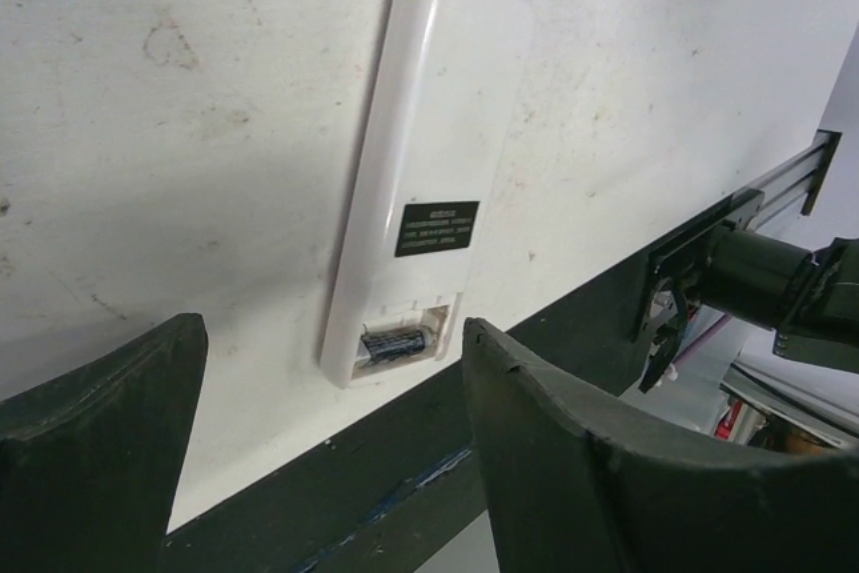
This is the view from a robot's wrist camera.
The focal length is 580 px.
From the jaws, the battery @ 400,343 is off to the right as seen in the photo.
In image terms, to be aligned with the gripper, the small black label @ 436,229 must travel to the left.
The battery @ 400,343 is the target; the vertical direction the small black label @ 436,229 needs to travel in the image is down.
